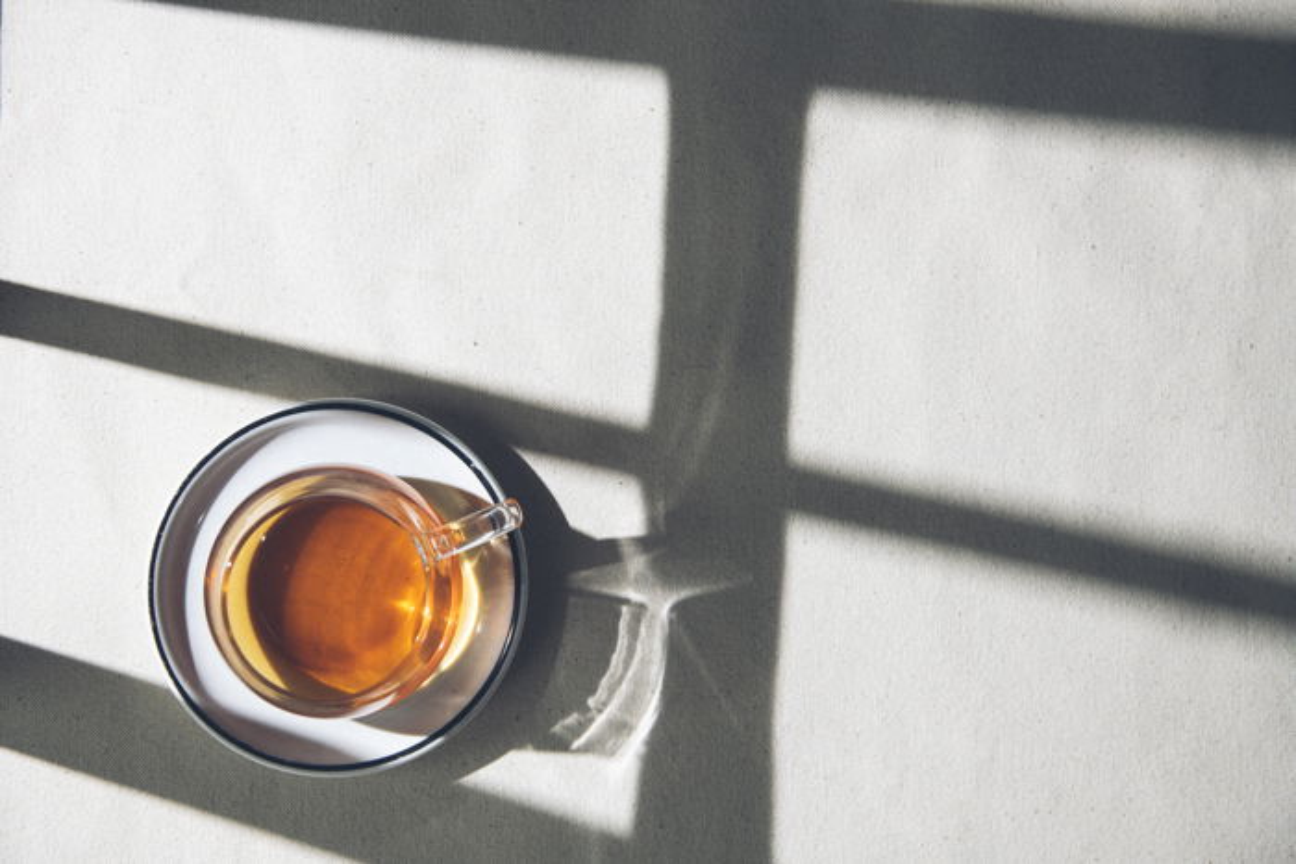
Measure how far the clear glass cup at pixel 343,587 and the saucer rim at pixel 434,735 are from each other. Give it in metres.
About 0.067 m, straight-line.
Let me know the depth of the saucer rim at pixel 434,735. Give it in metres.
Roughly 0.526 m.
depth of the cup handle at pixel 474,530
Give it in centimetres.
50.7 cm or so.
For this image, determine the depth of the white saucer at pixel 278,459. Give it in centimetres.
That's 54.0 cm.
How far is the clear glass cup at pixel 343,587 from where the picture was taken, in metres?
I'd say 0.512 m.
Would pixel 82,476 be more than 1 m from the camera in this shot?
nope
